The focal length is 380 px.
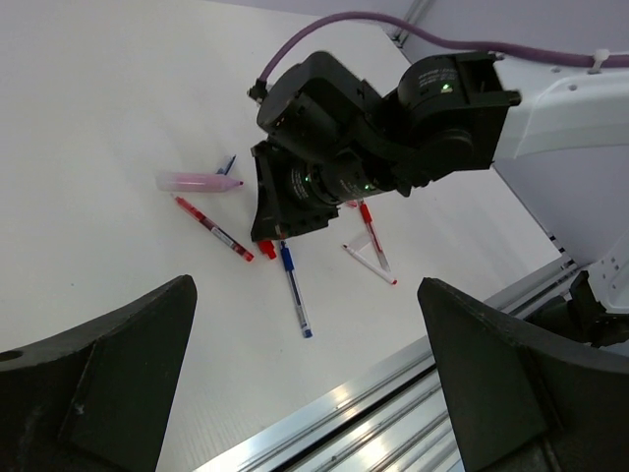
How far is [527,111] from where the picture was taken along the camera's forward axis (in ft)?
0.809

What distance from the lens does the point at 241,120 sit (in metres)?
0.573

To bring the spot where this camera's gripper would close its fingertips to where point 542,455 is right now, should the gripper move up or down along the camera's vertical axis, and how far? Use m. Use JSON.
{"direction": "down", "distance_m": 0.024}

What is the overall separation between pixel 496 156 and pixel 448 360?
7.80 inches

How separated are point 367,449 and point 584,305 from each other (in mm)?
353

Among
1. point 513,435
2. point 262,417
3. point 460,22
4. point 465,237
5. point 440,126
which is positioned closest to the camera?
point 513,435

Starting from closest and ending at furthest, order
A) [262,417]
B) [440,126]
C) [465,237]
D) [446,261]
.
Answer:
[440,126], [262,417], [446,261], [465,237]

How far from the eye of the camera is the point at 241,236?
0.466 m

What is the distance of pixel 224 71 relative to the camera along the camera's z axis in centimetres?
61.7

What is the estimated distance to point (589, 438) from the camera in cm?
6.3

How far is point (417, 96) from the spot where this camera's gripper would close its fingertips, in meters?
0.179

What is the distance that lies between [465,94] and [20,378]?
0.869 ft

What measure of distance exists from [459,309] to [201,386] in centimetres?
31.2

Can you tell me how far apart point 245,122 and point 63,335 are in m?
0.525

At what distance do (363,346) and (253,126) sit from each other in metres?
0.355

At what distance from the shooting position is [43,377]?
0.215 feet

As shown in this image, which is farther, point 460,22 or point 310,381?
point 460,22

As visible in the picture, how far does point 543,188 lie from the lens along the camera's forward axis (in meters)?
0.841

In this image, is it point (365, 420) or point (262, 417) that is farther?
point (365, 420)

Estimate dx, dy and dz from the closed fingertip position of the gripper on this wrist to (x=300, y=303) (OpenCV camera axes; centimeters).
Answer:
(-1.7, 5.5, 30.0)

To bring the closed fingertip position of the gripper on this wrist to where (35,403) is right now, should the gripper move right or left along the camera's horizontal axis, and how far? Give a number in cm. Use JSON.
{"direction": "left", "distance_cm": 4.5}

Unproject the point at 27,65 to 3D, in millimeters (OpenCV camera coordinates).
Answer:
(-356, -214, 467)

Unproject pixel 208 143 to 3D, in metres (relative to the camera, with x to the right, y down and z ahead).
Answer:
(-0.146, -0.132, 0.522)

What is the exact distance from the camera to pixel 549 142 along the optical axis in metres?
0.264

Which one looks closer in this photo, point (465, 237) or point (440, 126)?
point (440, 126)

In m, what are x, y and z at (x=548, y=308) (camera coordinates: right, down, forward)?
(0.369, 0.109, 0.601)

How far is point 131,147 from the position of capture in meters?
0.466
